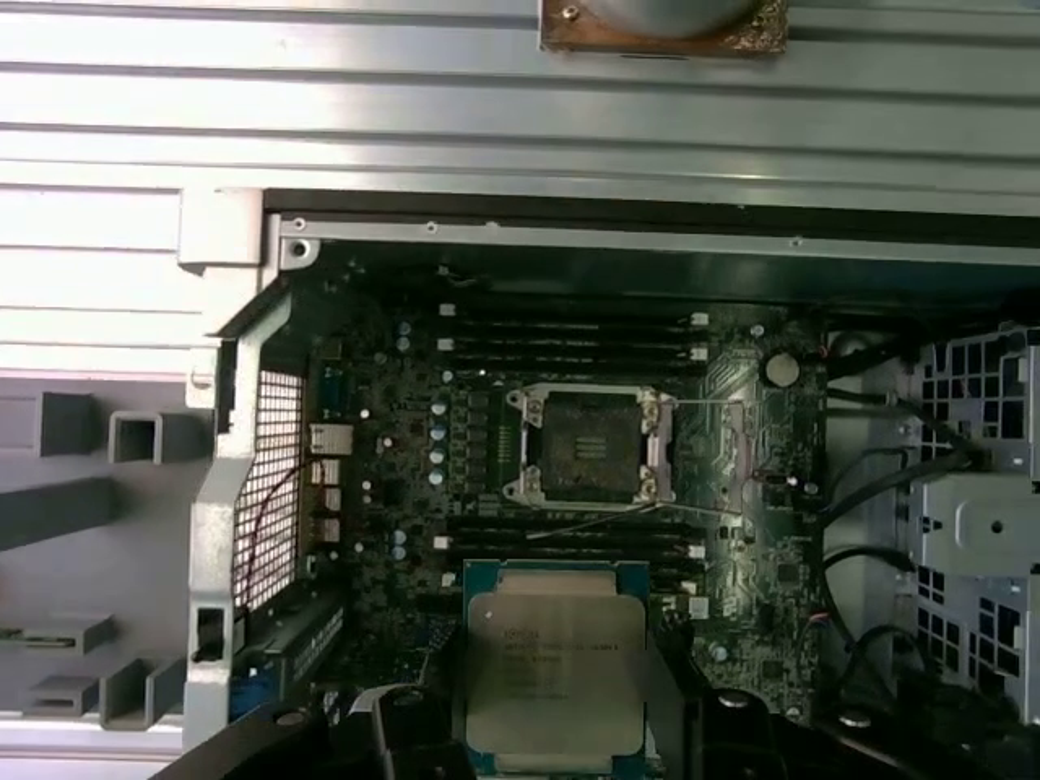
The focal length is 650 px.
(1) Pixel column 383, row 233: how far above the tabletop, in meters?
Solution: It's 0.167 m up.
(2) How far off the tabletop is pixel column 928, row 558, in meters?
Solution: It's 0.096 m up.
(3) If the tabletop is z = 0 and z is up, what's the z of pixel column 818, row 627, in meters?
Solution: Its height is 0.017 m.
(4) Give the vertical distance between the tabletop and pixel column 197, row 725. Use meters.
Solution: It's 0.165 m up.
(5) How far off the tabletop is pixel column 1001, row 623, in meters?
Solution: Its height is 0.077 m.
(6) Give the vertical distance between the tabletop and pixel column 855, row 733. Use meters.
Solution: Its height is 0.300 m.
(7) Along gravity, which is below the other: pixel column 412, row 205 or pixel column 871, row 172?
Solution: It's pixel column 871, row 172.
